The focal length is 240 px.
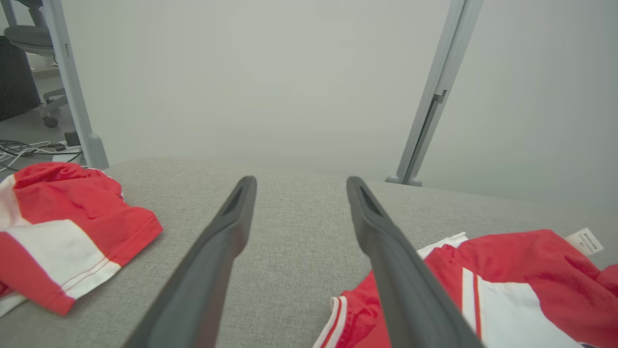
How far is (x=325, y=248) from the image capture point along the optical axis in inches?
9.97

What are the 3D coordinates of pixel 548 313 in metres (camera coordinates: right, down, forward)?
(0.204, 0.124, 0.186)

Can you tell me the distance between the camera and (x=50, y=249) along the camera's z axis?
180 millimetres

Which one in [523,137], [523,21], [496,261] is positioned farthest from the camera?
[523,137]

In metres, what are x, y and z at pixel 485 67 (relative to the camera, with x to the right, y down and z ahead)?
(0.434, -0.245, 0.561)

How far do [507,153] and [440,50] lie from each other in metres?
0.361

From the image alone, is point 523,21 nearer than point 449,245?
No

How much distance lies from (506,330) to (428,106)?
21.91 inches

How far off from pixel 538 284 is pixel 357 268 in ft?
0.544

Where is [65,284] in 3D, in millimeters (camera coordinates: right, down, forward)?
(-186, 90, 170)

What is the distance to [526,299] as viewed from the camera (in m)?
0.192

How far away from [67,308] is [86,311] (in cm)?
1.4

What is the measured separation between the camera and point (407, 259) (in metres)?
0.066

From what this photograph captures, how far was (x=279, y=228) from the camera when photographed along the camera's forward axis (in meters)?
0.274

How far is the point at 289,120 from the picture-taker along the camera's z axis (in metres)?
0.660

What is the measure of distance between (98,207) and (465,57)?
0.742m

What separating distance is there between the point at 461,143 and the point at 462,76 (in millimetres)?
183

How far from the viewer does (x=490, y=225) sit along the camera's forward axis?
32.5 cm

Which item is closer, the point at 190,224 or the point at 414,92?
the point at 190,224

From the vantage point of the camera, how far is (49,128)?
123.8 cm

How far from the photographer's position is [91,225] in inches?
8.20

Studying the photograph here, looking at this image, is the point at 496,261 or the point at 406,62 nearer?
the point at 496,261

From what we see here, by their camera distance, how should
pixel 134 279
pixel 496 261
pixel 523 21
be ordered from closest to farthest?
pixel 134 279 → pixel 496 261 → pixel 523 21
